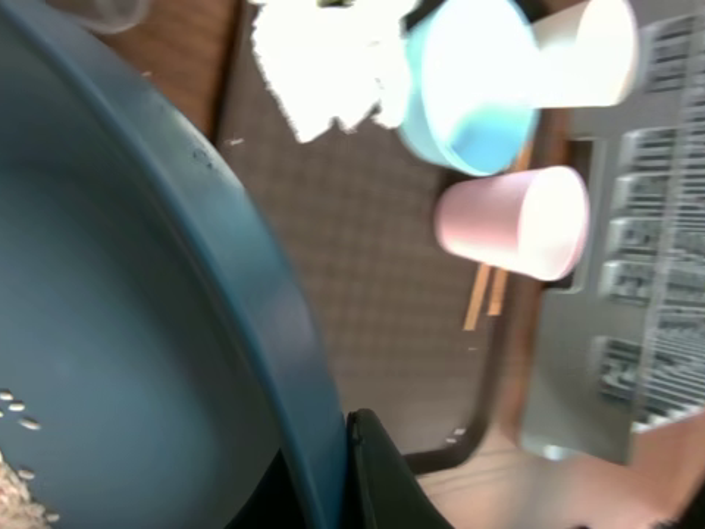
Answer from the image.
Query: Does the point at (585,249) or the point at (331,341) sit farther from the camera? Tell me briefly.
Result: the point at (585,249)
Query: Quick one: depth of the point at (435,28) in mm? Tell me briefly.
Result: 289 mm or so.
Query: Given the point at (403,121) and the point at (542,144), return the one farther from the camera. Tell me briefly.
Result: The point at (542,144), by depth.
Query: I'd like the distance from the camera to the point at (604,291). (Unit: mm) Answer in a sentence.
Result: It's 445 mm away.
